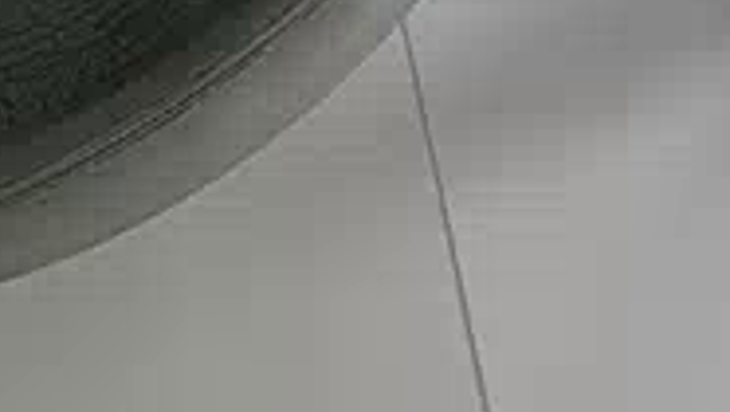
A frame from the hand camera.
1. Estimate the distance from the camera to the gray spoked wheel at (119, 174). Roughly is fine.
109 mm
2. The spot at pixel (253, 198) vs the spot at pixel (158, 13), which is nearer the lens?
The spot at pixel (158, 13)
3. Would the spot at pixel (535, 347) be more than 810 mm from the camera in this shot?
No
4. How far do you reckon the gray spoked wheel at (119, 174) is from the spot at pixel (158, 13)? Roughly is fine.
34 mm
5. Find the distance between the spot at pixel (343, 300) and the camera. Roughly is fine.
391 mm
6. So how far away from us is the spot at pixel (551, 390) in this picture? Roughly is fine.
393 mm
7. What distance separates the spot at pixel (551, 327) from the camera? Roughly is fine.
395 mm
